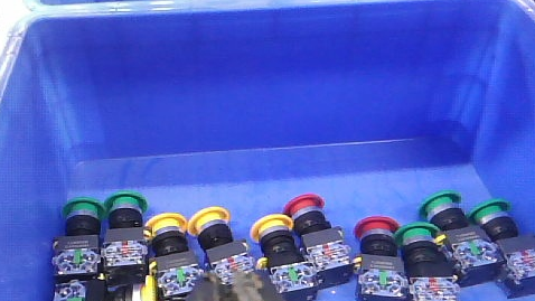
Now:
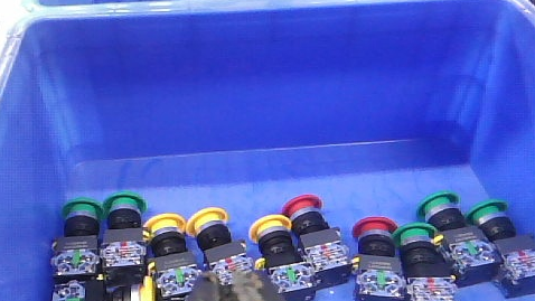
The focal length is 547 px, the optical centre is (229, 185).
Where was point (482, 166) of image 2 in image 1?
[485, 165]
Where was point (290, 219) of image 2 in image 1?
[292, 219]
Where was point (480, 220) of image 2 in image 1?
[483, 220]
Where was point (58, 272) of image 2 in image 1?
[59, 271]
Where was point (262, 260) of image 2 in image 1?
[264, 259]
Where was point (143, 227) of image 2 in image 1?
[145, 227]
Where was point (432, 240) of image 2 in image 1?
[434, 239]
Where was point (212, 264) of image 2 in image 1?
[213, 264]
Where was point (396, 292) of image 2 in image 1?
[398, 292]
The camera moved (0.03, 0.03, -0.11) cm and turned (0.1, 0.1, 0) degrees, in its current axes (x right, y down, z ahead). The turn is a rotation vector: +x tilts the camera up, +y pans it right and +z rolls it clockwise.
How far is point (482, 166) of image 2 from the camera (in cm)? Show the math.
Same point in image 1: (485, 165)
Lens distortion: small
Corrected for the turn = (485, 165) rotated by (-0.1, -0.1, 0) degrees = (484, 166)
Parallax in x = 484 - 482 = 2 px, too small to triangulate
Estimated depth: about 52.6 cm
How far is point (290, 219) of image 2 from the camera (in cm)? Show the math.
Same point in image 1: (292, 219)
Lens distortion: small
Corrected for the turn = (292, 219) rotated by (-0.1, -0.1, 0) degrees = (291, 220)
Parallax in x = 291 - 290 = 1 px, too small to triangulate
Estimated depth: about 47.7 cm
